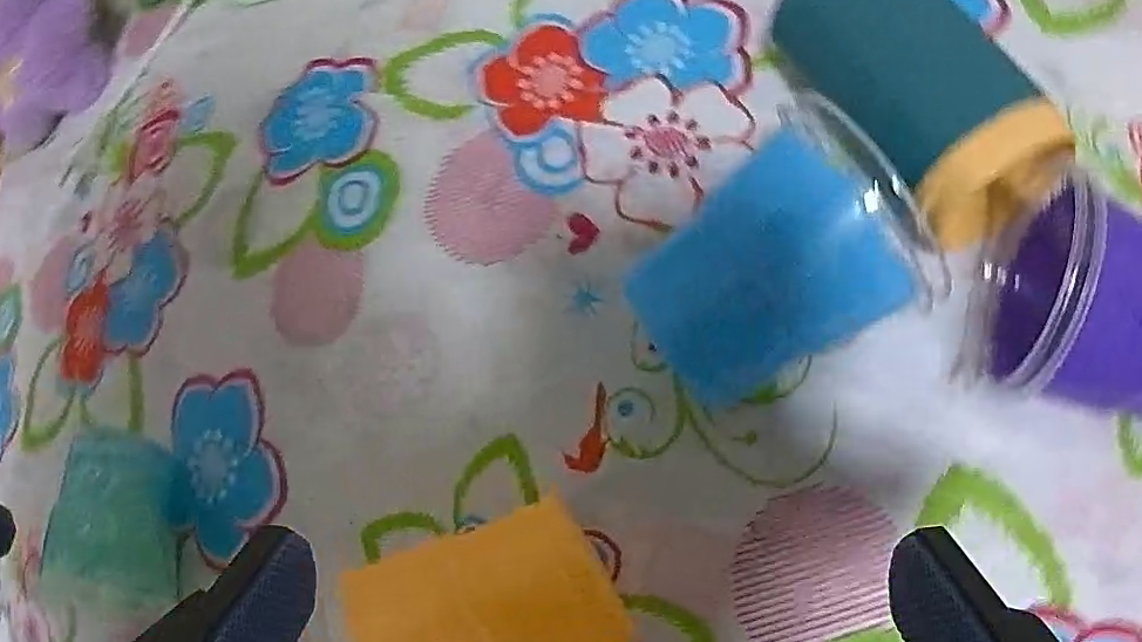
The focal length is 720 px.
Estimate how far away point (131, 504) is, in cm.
24.8
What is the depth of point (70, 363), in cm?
34.1
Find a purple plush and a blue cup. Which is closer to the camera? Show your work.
Purple plush: at (9, 77), depth ≈ 36.6 cm
Blue cup: at (792, 257), depth ≈ 18.7 cm
Compare the depths: 18.7 < 36.6
Answer: blue cup
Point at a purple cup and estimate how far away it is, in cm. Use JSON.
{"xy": [1105, 320], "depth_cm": 15.3}
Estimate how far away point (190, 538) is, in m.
0.281
